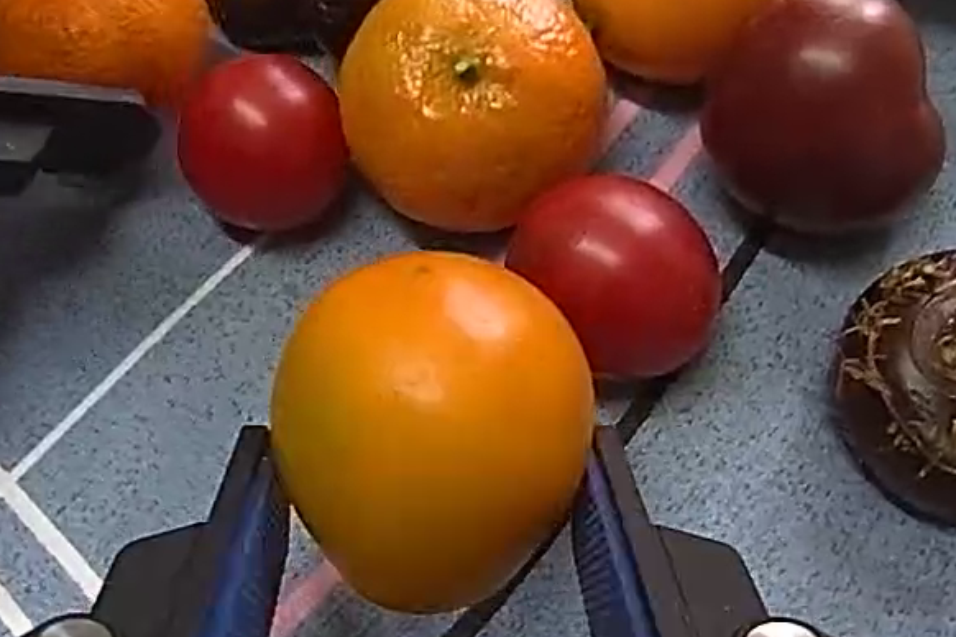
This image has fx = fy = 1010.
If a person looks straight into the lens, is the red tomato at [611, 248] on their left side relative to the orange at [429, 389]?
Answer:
Yes.
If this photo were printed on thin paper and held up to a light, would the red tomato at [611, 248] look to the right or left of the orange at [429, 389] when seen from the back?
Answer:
Left.
